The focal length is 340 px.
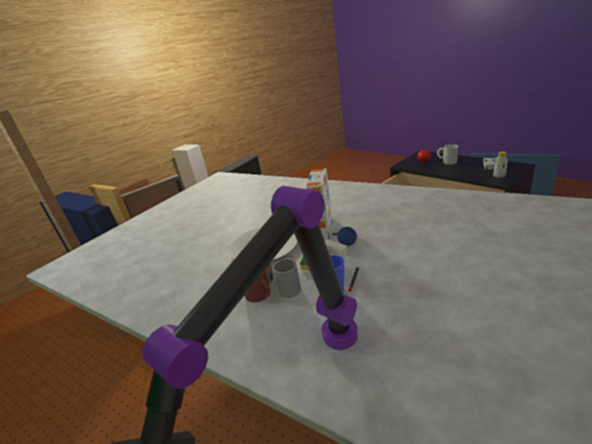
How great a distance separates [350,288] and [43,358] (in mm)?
2286

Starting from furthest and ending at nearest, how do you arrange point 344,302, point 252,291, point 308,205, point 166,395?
1. point 252,291
2. point 344,302
3. point 308,205
4. point 166,395

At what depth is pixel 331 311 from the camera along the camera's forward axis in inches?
29.70

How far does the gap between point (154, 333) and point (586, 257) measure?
3.661ft

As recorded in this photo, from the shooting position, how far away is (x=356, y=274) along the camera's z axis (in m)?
1.023

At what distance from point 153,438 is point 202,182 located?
1.704 meters

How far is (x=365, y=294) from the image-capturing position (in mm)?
950

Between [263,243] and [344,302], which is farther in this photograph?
[344,302]

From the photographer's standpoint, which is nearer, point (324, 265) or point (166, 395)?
point (166, 395)

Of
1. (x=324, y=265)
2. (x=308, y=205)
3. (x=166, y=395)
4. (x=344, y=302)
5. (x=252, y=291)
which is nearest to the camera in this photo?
(x=166, y=395)

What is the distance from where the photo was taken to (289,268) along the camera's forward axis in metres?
1.020

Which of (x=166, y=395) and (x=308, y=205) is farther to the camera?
(x=308, y=205)

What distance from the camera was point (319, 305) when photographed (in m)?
0.775

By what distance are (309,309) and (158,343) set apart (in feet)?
1.679

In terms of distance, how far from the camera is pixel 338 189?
1.629 metres

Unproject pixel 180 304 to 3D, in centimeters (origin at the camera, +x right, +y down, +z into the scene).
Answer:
(-35.6, 25.6, 104.0)

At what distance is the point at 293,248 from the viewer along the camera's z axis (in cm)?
122.3

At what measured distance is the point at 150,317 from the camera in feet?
3.311

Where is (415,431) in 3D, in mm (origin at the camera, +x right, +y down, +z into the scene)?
(218, 381, 613)

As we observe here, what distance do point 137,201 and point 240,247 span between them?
1.305 m

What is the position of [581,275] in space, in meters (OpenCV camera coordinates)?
(0.750, 0.140, 0.885)

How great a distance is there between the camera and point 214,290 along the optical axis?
517 mm

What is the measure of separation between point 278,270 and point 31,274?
1.079 m
